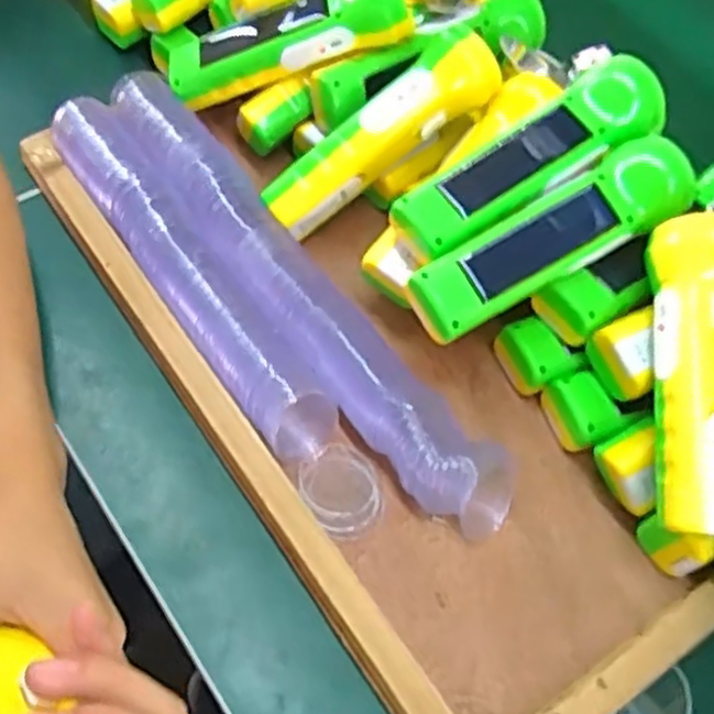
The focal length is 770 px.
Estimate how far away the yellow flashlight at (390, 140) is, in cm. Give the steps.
Edges: (283, 225), (489, 47)
True size ≈ 17.4 cm
Size in the image = √((489 - 283)² + (225 - 47)²) = 272 px
Distance = focal length × true size / size in the image = 770 × 17.4 / 272 = 49.3 cm
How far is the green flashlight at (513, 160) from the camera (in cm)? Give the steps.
Edges: (400, 228), (660, 81)
True size ≈ 17.5 cm
Size in the image = √((660 - 400)² + (228 - 81)²) = 299 px
Distance = focal length × true size / size in the image = 770 × 17.5 / 299 = 45.1 cm
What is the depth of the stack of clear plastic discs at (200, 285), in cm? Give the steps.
Edges: (61, 105), (320, 449)
True size ≈ 27.0 cm
Size in the image = √((320 - 61)² + (449 - 105)²) = 431 px
Distance = focal length × true size / size in the image = 770 × 27.0 / 431 = 48.2 cm
